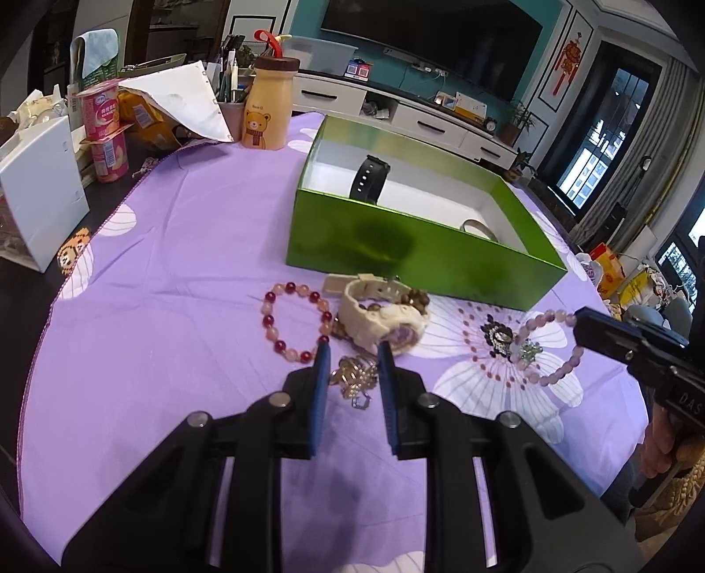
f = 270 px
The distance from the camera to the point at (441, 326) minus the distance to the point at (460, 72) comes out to -52.5 inches.
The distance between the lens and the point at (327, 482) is 4.8 inches.
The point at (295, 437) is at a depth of 2.6 inches.
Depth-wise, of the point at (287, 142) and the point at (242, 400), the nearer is the point at (242, 400).
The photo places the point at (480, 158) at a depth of 76.5 inches.
